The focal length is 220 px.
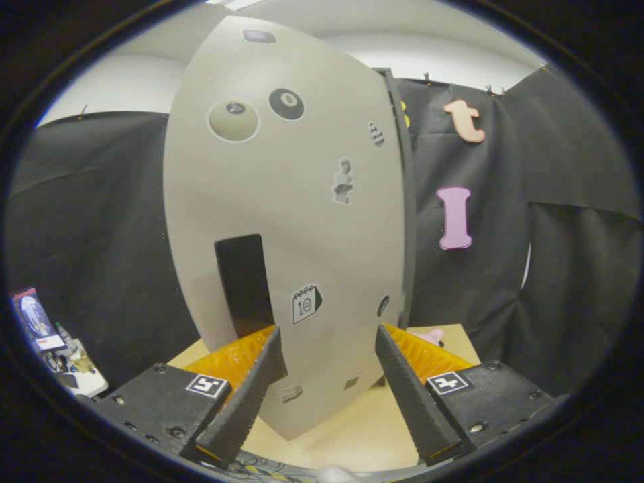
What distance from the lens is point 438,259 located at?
883 mm

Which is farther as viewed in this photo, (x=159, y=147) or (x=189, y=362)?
(x=159, y=147)

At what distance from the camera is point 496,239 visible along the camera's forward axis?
78.3 cm

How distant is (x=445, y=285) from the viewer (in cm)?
89.6

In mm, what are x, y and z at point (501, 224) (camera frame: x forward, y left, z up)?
(761, -826, 102)

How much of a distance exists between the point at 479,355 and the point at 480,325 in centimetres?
29.8

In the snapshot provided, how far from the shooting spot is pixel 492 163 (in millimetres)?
710

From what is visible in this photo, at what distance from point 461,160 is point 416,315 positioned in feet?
2.840

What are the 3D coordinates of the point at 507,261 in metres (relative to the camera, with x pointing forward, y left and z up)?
(0.779, -0.900, -0.100)

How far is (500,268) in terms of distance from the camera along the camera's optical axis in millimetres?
797

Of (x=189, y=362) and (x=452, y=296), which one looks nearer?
(x=189, y=362)

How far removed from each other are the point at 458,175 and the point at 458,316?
0.786 metres

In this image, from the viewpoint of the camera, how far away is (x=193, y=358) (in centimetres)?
63.4

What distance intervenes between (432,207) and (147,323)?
59.87 inches

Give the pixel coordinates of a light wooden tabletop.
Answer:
[353, 428]

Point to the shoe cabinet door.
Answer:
[288, 201]

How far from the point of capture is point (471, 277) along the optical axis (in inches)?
33.52

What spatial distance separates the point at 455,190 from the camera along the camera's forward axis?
0.797 meters
